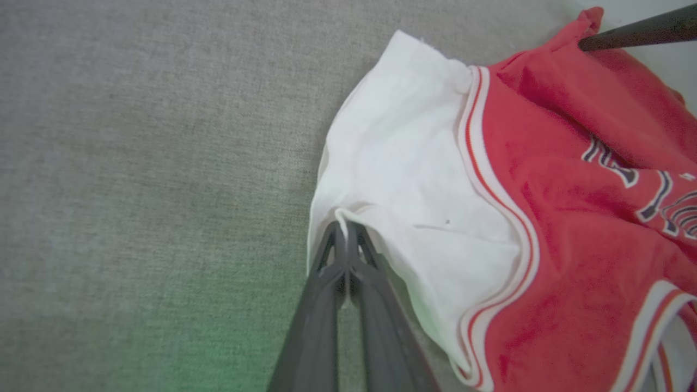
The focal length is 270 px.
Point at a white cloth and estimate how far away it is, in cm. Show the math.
Location: (393, 183)
Edge pixels: (325, 147), (518, 243)
Span in pixels = √((518 - 325)² + (243 - 147)²) = 216 px
Actual span ≈ 10.5 cm
Depth = focal length × actual span / span in pixels = 270 × 10.5 / 216 = 13.1 cm
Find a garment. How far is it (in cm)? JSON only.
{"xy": [536, 233], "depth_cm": 13.4}
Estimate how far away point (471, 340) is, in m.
0.112
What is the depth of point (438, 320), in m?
0.114
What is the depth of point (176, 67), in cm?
12.1
